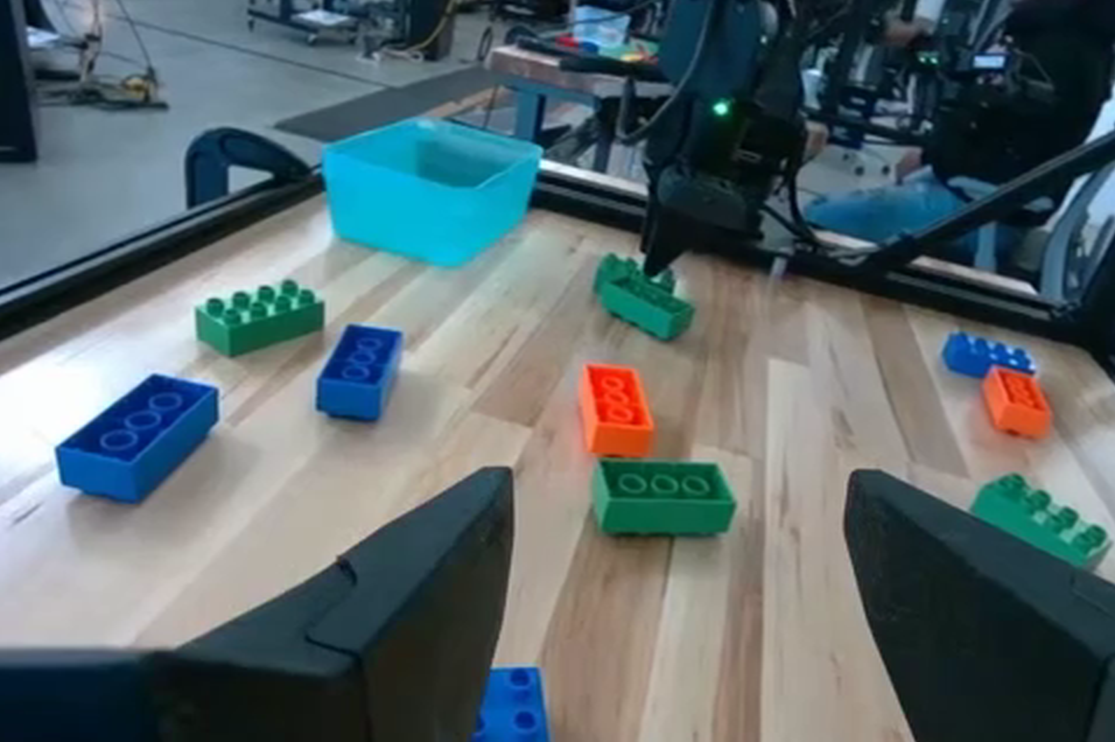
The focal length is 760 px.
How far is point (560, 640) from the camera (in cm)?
30.2
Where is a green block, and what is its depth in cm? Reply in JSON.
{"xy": [658, 498], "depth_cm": 36.2}
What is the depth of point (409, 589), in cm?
6.9
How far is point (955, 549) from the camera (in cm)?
7.9
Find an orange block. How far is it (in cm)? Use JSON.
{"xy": [612, 400], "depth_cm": 42.2}
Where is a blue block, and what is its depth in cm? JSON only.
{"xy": [136, 442], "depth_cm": 31.8}
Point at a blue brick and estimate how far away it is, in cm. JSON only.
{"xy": [358, 372], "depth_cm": 39.7}
